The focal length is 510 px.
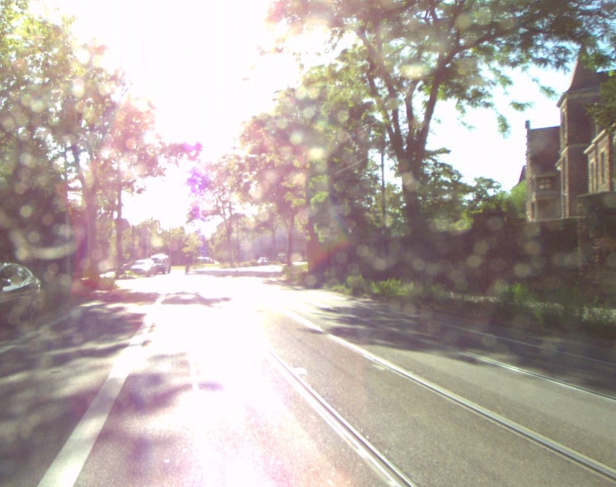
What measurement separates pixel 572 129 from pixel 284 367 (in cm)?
6331

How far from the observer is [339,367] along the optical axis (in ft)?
25.7

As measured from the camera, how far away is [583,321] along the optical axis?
32.8 feet

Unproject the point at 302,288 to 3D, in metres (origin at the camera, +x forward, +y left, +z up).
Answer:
(26.73, 0.60, -2.34)

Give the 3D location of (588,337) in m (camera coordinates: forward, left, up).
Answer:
(10.00, -4.67, -1.66)

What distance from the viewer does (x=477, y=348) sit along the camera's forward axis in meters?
9.90

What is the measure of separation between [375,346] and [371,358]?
1203mm

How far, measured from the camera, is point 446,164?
4613cm

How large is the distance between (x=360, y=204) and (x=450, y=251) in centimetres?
4859

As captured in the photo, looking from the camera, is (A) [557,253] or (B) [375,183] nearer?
(A) [557,253]

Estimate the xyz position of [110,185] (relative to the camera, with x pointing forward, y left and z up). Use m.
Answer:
(37.93, 15.67, 4.54)

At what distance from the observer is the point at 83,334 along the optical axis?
35.9 feet

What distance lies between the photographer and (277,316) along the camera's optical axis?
1411 cm

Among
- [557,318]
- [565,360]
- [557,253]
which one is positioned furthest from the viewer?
[557,253]

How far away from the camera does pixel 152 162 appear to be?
3724 cm

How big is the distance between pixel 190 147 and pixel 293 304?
22.6 metres

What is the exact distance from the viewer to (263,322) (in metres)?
12.7

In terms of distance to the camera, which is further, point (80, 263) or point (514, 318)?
point (80, 263)

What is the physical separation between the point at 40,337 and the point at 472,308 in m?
10.6

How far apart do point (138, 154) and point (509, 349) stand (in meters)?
34.0

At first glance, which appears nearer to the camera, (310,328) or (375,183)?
(310,328)

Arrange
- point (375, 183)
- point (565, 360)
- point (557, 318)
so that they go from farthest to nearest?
point (375, 183) → point (557, 318) → point (565, 360)

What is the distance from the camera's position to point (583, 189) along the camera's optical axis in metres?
62.4
